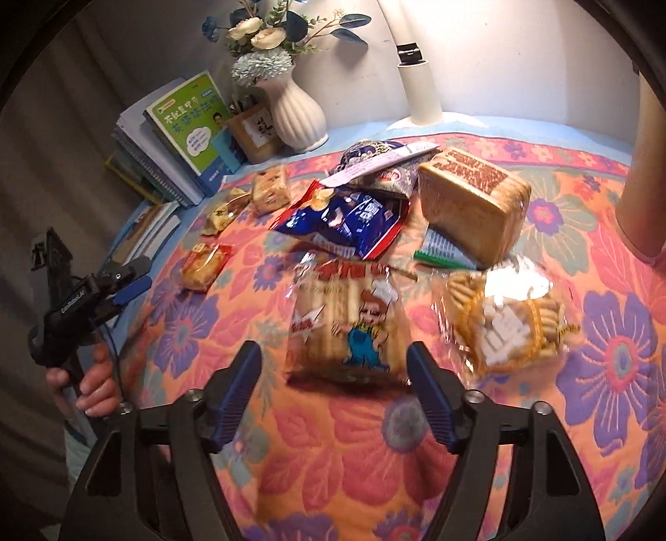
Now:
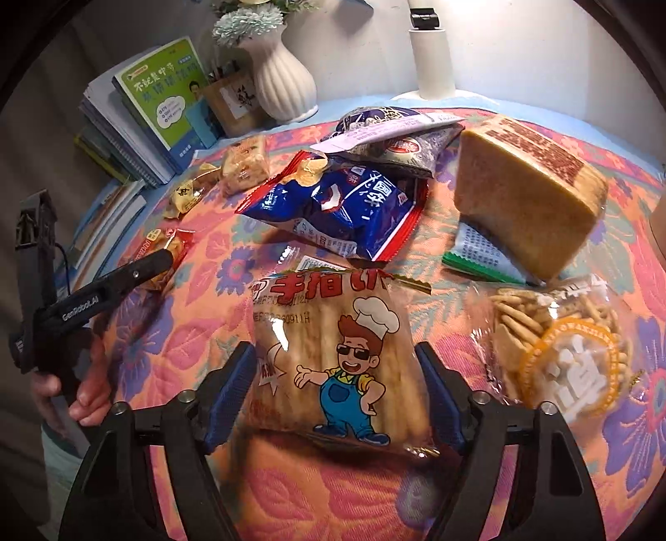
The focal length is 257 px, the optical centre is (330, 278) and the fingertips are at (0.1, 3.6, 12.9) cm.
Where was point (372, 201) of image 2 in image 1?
[363, 219]
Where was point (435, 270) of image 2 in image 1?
[411, 264]
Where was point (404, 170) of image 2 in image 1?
[388, 194]
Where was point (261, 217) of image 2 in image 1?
[288, 233]
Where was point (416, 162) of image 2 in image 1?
[396, 188]
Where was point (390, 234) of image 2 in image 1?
[377, 241]
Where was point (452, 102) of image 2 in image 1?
[435, 129]
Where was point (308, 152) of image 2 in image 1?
[319, 183]
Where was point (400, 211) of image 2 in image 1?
[387, 224]
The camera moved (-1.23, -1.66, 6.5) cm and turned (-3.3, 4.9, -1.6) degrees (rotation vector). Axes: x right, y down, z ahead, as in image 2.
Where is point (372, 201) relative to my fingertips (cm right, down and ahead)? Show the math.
In image 1: (363, 219)
Lens distortion: small
Without the rotation = (363, 219) rotated by (3.3, -4.9, 1.6) degrees = (343, 204)
Disparity in x = 343 - 372 = -29 px
Pixels from centre = 343 - 330 = 13 px
Depth = (focal length * move right - pixels from centre * move ahead) / disparity = (257 * (-1.23) - 13 * 6.5) / (-29) = (-316.11 - 84.5) / (-29) = -400.61 / (-29) = 13.8 cm
Right of the camera ≈ 2.3 cm
Down from the camera ≈ -4.3 cm
Offset = (right, down, depth) - fingertips = (2.3, -4.3, 13.8) - (0.1, 3.6, 12.9) = (2.2, -7.9, 0.9) cm
Would the fingertips close on that exact spot? no
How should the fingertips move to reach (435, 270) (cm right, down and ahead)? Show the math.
In image 1: (411, 264)
Lens distortion: small
Without the rotation = (411, 264) rotated by (3.3, -4.9, 1.6) degrees = (388, 252)
Disparity in x = 388 - 435 = -47 px
Pixels from centre = 388 - 330 = 58 px
Depth = (focal length * move right - pixels from centre * move ahead) / disparity = (257 * (-1.23) - 58 * 6.5) / (-47) = (-316.11 - 377) / (-47) = -693.11 / (-47) = 14.7 cm
Right of the camera ≈ 6.4 cm
Down from the camera ≈ -0.5 cm
Offset = (right, down, depth) - fingertips = (6.4, -0.5, 14.7) - (0.1, 3.6, 12.9) = (6.3, -4.1, 1.8) cm
Would the fingertips close on that exact spot? no
